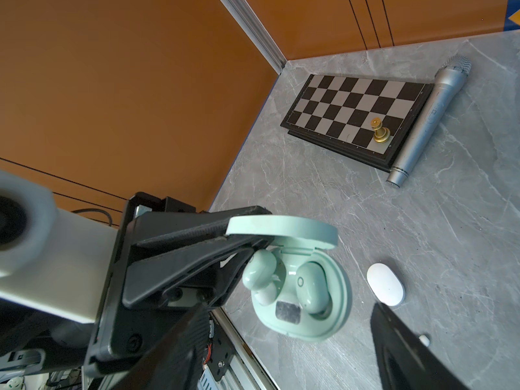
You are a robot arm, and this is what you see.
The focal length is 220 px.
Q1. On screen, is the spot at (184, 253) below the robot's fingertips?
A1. No.

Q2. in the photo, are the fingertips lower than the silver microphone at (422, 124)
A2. Yes.

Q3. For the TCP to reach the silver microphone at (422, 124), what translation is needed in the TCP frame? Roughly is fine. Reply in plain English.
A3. 23 centimeters to the right, 1 centimeter up and 32 centimeters forward.

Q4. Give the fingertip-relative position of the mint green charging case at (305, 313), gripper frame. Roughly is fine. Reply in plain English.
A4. 1 centimeter to the right, 1 centimeter down and 1 centimeter forward, relative to the hand.

